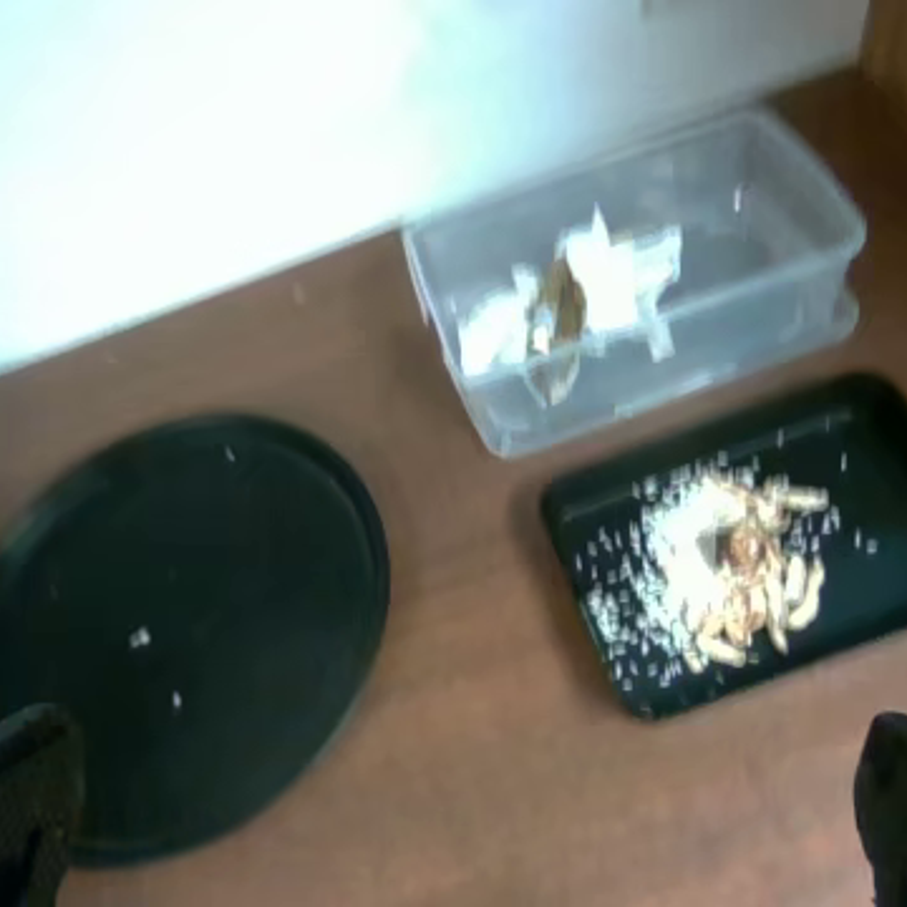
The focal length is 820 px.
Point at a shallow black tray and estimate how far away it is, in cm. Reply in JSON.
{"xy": [837, 437], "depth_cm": 60.5}
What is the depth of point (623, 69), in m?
0.792
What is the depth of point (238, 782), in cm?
55.4
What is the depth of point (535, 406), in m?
0.650
